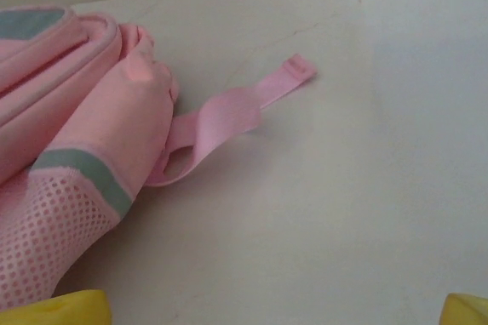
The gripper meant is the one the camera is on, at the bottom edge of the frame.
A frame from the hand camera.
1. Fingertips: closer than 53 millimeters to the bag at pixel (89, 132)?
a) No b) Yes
a)
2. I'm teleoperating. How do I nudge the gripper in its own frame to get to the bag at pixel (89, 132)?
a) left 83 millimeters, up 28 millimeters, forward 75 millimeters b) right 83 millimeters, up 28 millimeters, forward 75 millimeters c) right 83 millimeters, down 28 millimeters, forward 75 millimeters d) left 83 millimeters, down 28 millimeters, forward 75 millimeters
a)
